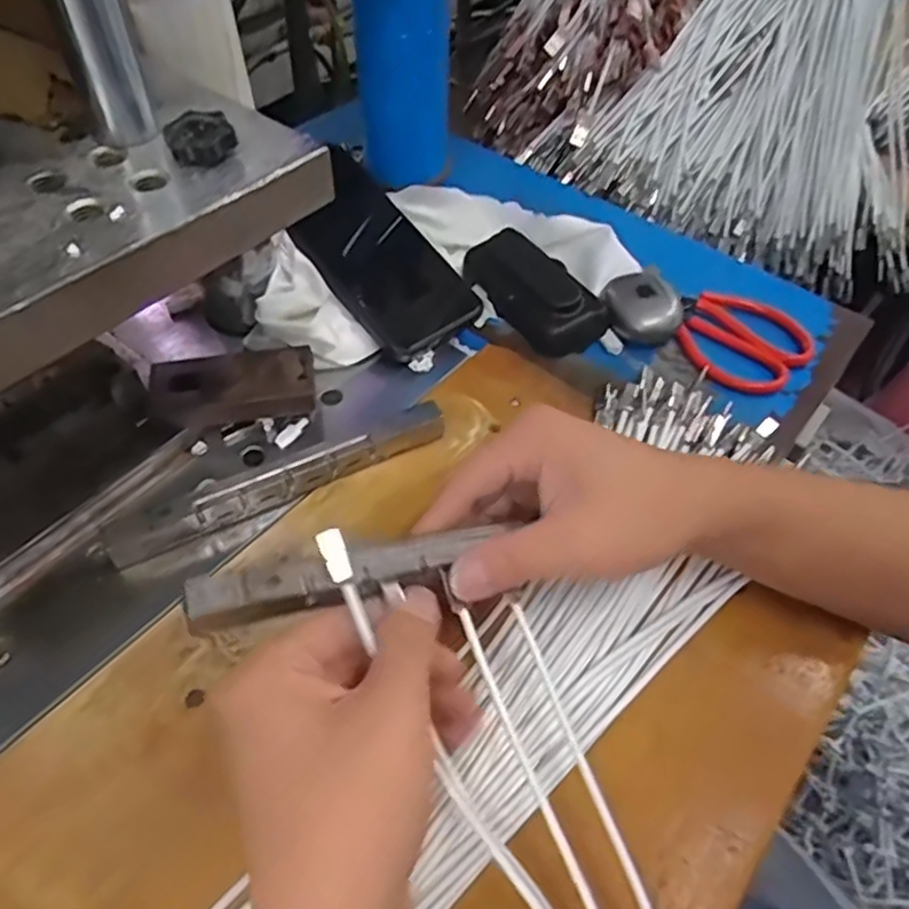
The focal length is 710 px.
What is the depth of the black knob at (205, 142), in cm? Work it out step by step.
Edges: (164, 139), (237, 139)
Physical size: about 2.7 cm
Size in the image = 237 - 164 = 73 px
Depth = focal length * physical size / size in the image = 710 * 2.7 / 73 = 26.3 cm
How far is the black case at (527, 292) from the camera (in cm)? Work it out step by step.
Edges: (480, 243), (589, 347)
Physical size: about 10.0 cm
Size in the image = sqrt((589 - 480)^2 + (347 - 243)^2) = 151 px
Depth = focal length * physical size / size in the image = 710 * 10.0 / 151 = 47.0 cm
